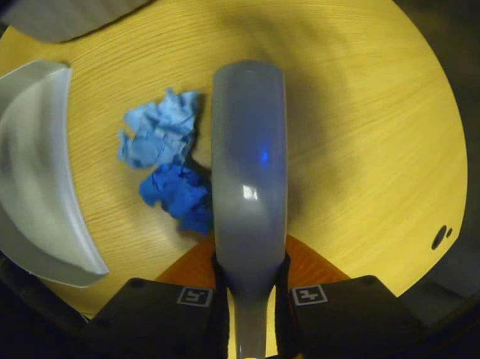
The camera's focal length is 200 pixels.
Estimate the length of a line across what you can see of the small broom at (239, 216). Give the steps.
Actual size: about 3.5 cm
Edges: (213, 217), (286, 216)
Size in the image = sqrt((286 - 213)^2 + (217 - 216)^2) = 73 px
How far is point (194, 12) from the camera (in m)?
0.126
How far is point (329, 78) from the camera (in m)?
0.150
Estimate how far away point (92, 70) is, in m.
0.114
